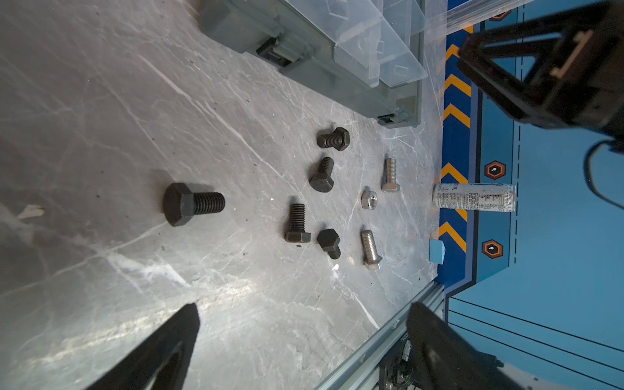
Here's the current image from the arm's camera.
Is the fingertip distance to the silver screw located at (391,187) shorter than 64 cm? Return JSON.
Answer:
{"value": true}
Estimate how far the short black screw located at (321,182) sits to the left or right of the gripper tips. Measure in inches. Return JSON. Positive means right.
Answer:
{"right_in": 0.8}
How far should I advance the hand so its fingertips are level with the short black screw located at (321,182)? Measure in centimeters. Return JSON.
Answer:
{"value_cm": 13.9}
